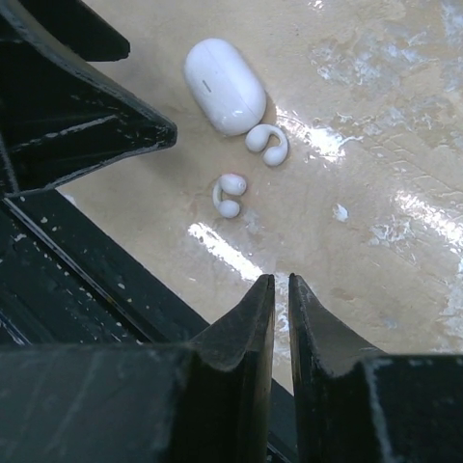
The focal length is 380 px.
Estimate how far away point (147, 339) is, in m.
0.258
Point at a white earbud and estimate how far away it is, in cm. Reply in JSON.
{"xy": [258, 137], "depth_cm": 23.7}
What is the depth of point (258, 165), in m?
0.247
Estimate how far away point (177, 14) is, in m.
0.272
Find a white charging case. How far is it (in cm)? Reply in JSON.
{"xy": [228, 91], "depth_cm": 23.3}
